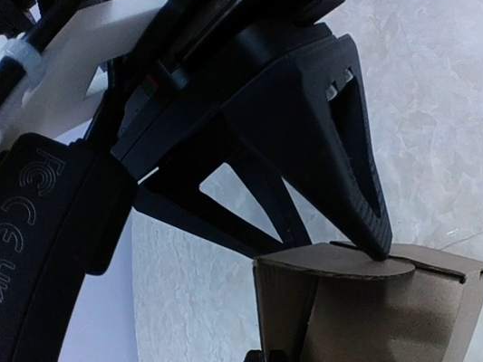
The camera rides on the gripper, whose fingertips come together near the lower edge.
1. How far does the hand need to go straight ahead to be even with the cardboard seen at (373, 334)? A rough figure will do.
about 1 centimeter
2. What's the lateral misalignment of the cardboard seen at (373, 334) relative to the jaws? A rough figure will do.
4 centimeters to the right
